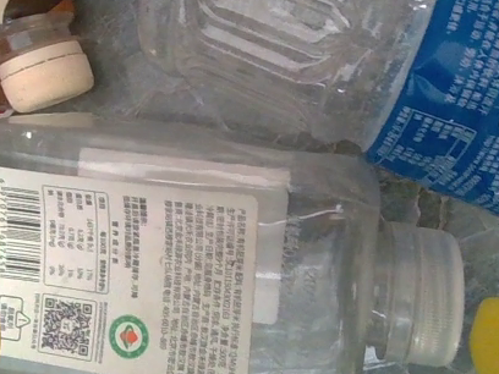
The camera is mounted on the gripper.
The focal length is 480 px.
Which horizontal direction in the frame leads the cream cap at (45, 76) to the white label at (121, 280)?
right
For reaching the cream cap at (45, 76), does the white label at (121, 280) go up or down in the picture?
up
